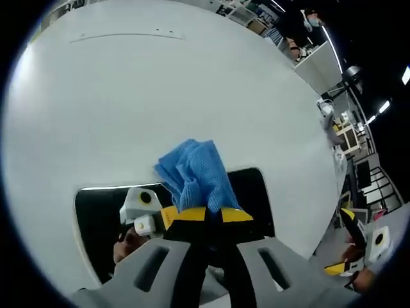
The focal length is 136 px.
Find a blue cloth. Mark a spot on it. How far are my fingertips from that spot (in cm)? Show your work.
Where the fingertips would meet: at (208, 204), depth ~ 12.4 cm
Blue cloth: at (195, 174), depth ~ 12.1 cm
Forward = object depth - fingertip depth = 12.1 - 12.4 = -0.3 cm
Right of the fingertips ~ -1.1 cm
Down from the fingertips ~ -2.9 cm
Straight-line distance = sqrt(forward**2 + right**2 + down**2) = sqrt((-0.3)**2 + (-1.1)**2 + (-2.9)**2) = 3.1 cm
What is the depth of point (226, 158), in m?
0.172
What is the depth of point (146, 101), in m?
0.148
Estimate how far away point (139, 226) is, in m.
0.097
